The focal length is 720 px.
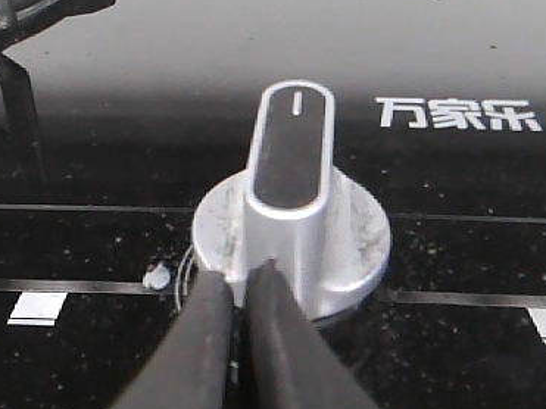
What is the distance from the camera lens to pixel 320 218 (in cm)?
13.6

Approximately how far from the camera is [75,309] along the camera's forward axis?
0.169 meters

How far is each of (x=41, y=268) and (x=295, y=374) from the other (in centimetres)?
11.0

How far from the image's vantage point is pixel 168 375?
83mm

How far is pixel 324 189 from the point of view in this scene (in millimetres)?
137

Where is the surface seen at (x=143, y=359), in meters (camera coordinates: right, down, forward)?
(-0.028, 0.033, 0.158)

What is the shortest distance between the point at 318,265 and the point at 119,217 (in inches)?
2.71

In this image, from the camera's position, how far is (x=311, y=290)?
5.78 inches

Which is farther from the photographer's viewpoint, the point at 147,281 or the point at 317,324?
the point at 147,281

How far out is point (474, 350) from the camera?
6.40 inches

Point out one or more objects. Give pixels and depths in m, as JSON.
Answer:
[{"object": "control knob", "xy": [292, 197], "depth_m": 0.135}]

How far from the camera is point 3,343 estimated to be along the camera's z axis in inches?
6.38

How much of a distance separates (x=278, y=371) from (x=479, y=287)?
3.99 inches

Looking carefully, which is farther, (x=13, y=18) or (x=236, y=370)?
(x=13, y=18)

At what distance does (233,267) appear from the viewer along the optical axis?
15.1 centimetres

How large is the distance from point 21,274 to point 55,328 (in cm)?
2.1

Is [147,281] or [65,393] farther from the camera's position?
[147,281]

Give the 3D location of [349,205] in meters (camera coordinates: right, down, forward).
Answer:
(0.017, 0.000, 0.166)
